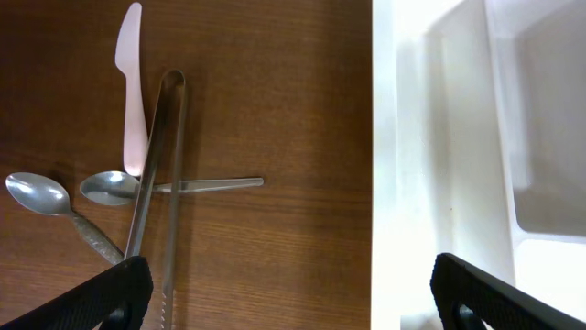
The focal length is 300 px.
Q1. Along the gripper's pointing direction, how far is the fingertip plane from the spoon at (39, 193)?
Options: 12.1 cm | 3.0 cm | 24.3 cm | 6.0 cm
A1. 12.1 cm

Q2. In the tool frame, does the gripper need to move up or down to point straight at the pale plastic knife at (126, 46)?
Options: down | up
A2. up

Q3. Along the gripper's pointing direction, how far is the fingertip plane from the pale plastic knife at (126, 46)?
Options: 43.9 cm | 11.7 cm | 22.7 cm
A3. 22.7 cm

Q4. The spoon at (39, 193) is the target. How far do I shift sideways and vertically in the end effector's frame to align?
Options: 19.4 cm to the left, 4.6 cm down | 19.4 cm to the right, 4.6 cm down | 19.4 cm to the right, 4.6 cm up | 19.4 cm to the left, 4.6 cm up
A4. 19.4 cm to the left, 4.6 cm down

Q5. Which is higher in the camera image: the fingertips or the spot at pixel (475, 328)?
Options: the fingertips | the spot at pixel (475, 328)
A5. the fingertips

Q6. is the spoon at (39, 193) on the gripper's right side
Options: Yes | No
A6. No

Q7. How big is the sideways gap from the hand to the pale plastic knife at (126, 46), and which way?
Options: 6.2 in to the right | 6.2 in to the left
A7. 6.2 in to the left

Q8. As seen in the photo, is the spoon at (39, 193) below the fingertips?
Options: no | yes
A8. no

